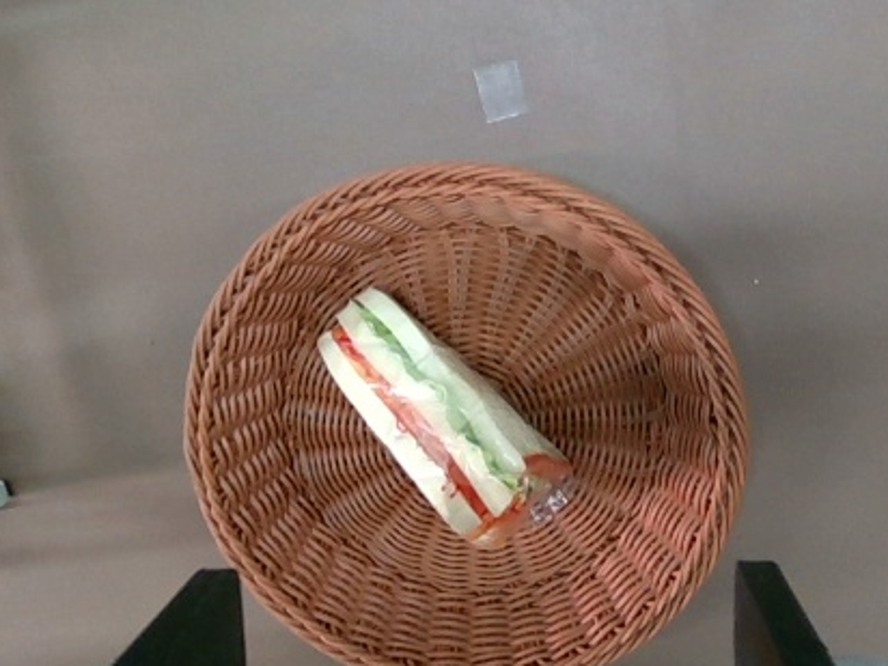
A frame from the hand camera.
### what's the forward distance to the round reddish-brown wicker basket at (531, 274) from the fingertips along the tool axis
Approx. 304 mm.

